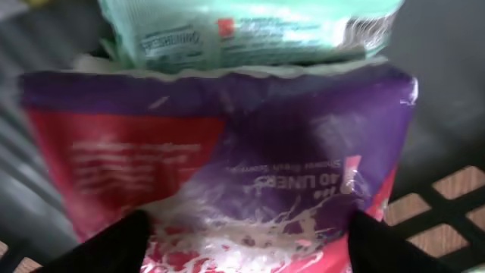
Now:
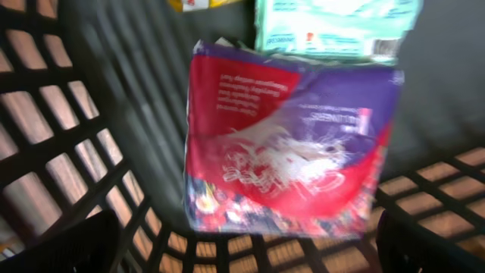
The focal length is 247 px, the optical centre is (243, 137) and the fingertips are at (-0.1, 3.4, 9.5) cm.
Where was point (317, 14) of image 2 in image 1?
out of view
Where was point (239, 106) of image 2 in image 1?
[119, 185]
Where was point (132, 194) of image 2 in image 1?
out of view
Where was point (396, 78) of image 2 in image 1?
[410, 94]
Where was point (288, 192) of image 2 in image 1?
out of view
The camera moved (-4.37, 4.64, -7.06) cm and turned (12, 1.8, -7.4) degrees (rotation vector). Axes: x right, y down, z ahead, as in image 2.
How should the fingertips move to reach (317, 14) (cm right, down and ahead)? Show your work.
In image 1: out of view, so can't triangulate
Depth ≈ 15.2 cm
Right of the camera = (x - centre x) · depth / focal length = (317 - 243) · 15.2 / 247 = 4.6 cm
Down from the camera = (y - centre y) · depth / focal length = (14 - 137) · 15.2 / 247 = -7.6 cm
From the fingertips = (right, down, depth) - fingertips = (4.6, -7.6, 15.2) - (-0.1, 3.4, 9.5) = (4.7, -11.0, 5.7) cm
If I closed now, would that point be between the fingertips? no
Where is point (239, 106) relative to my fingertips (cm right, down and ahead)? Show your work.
In image 1: (119, 185)
Lens distortion: small
With the camera's turn undone = (119, 185) rotated by (-12, -1.8, 7.4) degrees = (92, 224)
Disparity in x = 92 - 239 = -147 px
Pixels from centre = 92 - 243 = -151 px
Depth = (focal length · move right - pixels from centre · move ahead) / disparity = (247 · (-4.37) - (-151) · (-7.06)) / (-147) = (-1079.39 - 1066.06) / (-147) = -2145.45 / (-147) = 14.6 cm
Right of the camera = (x - centre x) · depth / focal length = (239 - 243) · 14.6 / 247 = -0.2 cm
Down from the camera = (y - centre y) · depth / focal length = (106 - 137) · 14.6 / 247 = -1.8 cm
From the fingertips = (right, down, depth) - fingertips = (-0.2, -1.8, 14.6) - (-0.1, 3.4, 9.5) = (-0.1, -5.2, 5.1) cm
If I closed now, would that point be between the fingertips? no
